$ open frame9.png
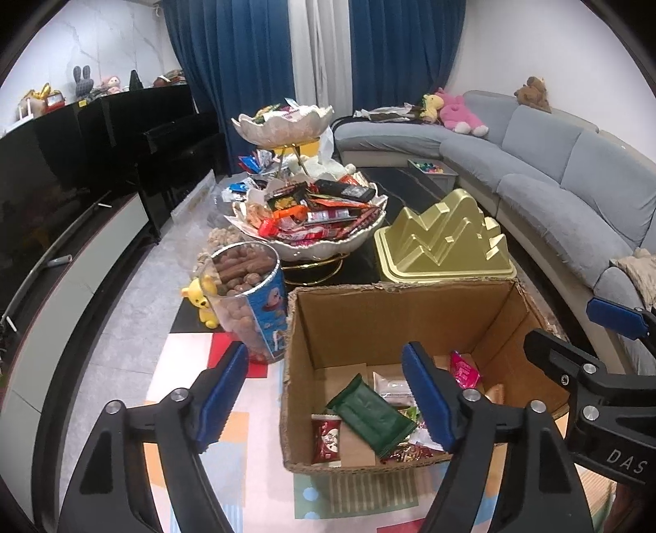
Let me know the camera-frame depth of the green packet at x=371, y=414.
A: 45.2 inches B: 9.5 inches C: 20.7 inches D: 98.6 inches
B
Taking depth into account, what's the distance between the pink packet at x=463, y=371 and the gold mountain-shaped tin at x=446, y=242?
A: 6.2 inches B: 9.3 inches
A
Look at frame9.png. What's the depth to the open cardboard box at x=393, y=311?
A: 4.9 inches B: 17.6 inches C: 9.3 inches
C
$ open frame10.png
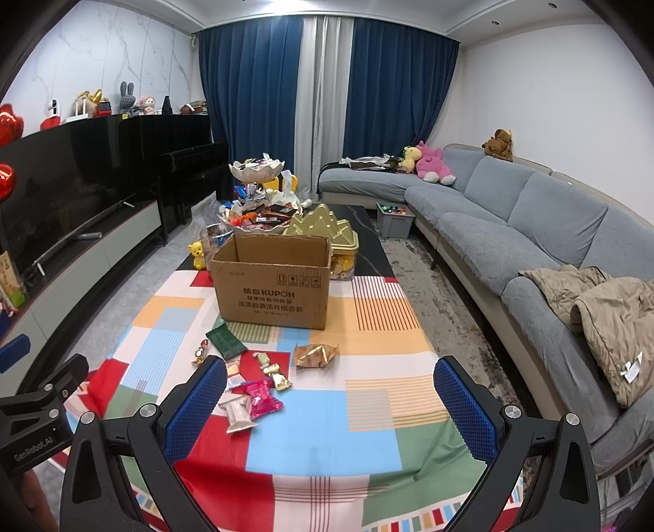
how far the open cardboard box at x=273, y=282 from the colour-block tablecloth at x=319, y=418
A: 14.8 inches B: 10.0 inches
B
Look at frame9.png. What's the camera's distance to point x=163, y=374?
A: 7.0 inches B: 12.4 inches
B
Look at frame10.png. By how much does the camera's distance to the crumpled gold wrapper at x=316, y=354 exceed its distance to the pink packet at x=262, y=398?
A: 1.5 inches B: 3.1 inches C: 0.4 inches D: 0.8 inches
B
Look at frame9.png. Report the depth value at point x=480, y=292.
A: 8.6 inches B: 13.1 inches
A
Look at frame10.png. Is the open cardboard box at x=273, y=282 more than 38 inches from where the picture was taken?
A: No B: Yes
A
